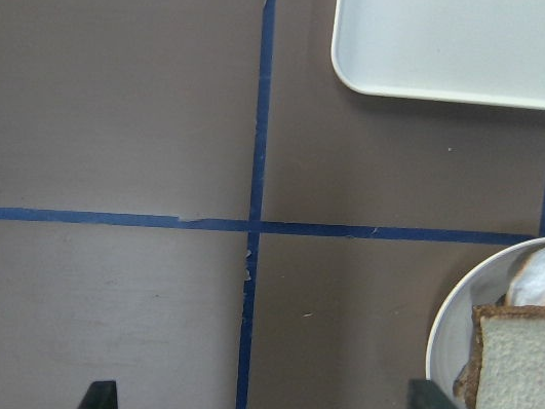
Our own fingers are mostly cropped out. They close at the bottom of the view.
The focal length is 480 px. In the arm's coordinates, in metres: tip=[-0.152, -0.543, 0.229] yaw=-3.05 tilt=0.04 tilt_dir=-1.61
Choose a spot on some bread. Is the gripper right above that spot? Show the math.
Bread: pixel (507, 368)
Spot straight below the gripper: (236, 268)
Error right in the picture ≈ 0.218 m
Error up in the picture ≈ -0.083 m
Picture right, in the arm's axes = (cos(yaw), sin(yaw)) = (cos(-3.05), sin(-3.05)) = (-0.996, -0.091)
Picture up, in the arm's axes = (-sin(yaw), cos(yaw)) = (0.091, -0.996)
Move = error right * picture right + error up * picture up = 0.218 * (-0.996, -0.091) + (-0.083) * (0.091, -0.996) = (-0.225, 0.063) m
New position = tip + move = (-0.152, -0.543) + (-0.225, 0.063) = (-0.377, -0.480) m
Length of the move = sqrt((-0.225)^2 + 0.063^2) = 0.234 m
Lined up (within 0.02 m)? 0.234 >= 0.02, so no
